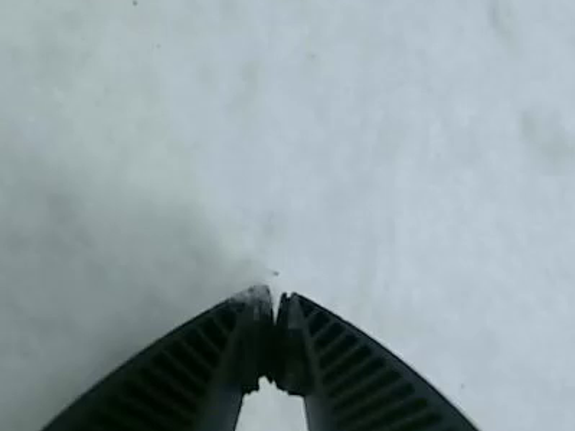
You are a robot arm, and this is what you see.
Prompt: In terms of distance to the camera, which is greater: the point at (203, 18) or the point at (87, 407)?
Response: The point at (203, 18).

Prompt: How far away from the viewer does the point at (546, 188) sit?
Response: Approx. 17.5 cm.

Prompt: What depth would a depth sensor at the camera report for the point at (422, 356)?
Response: Approx. 16.6 cm.

